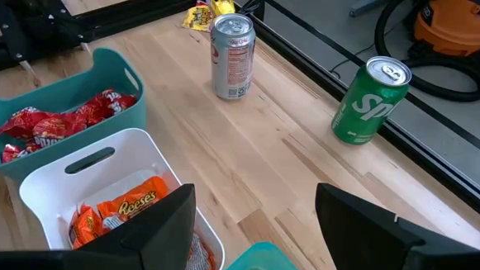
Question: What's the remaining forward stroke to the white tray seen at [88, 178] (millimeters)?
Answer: 195 millimeters

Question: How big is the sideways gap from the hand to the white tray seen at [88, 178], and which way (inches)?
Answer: 7.4 inches to the left

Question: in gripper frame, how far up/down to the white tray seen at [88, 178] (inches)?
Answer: 3.6 inches down

